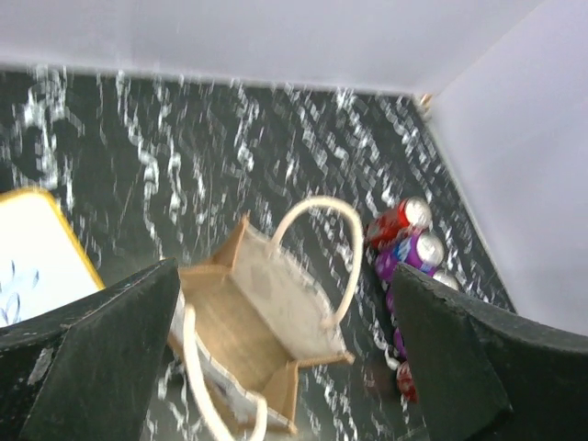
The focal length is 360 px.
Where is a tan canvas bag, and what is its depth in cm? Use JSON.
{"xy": [255, 321], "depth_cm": 53.8}
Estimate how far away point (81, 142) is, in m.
0.54
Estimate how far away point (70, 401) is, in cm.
7.6
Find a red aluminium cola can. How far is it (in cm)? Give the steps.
Position in the image: (409, 218)
Edge pixels: (389, 208), (403, 236)
Apparent size = √((403 - 389)² + (236 - 208)²) = 31 px
True size ≈ 5.7 cm
Distance from the camera = focal length · true size / apparent size = 360 · 5.7 / 31 = 66.2 cm
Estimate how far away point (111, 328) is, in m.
0.09
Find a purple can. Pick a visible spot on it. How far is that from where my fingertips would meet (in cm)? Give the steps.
Where the fingertips would meet: pixel (283, 268), depth ≈ 14.9 cm
Purple can: pixel (421, 250), depth ≈ 58.3 cm
Ahead = object depth - fingertip depth = 58.3 - 14.9 = 43.4 cm
Right of the fingertips ≈ 21.9 cm
Down from the fingertips ≈ 2.5 cm
Total distance = √(ahead² + right² + down²) = √(43.4² + 21.9² + 2.5²) = 48.7 cm
